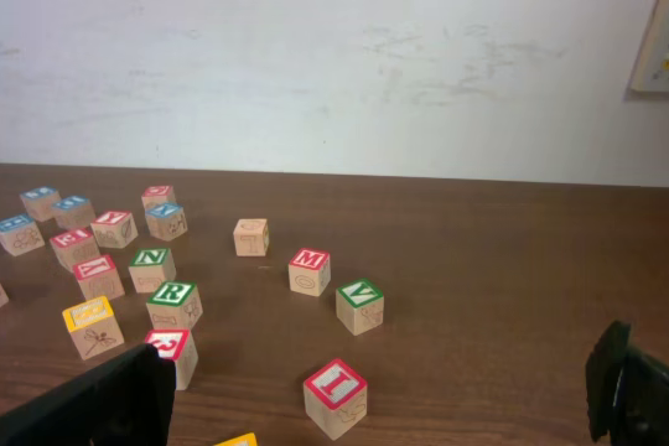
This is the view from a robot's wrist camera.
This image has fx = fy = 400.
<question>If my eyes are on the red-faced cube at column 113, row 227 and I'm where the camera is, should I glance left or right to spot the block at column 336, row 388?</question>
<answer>right</answer>
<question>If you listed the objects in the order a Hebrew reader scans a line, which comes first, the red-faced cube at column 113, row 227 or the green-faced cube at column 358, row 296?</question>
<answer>the green-faced cube</answer>
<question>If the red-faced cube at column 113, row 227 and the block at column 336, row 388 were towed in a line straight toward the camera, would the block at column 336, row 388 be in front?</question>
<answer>yes</answer>
